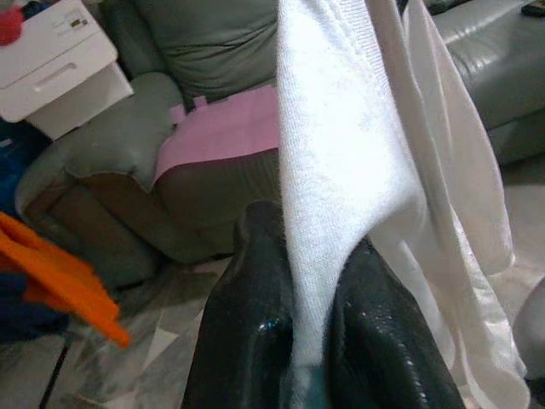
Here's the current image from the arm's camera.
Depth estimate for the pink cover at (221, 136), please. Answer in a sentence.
The pink cover at (221, 136) appears at a camera distance of 90.0 centimetres.
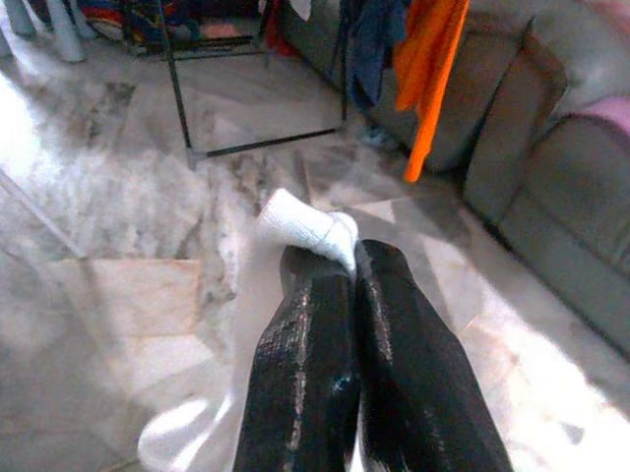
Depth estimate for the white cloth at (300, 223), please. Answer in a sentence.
The white cloth at (300, 223) appears at a camera distance of 8.3 centimetres.
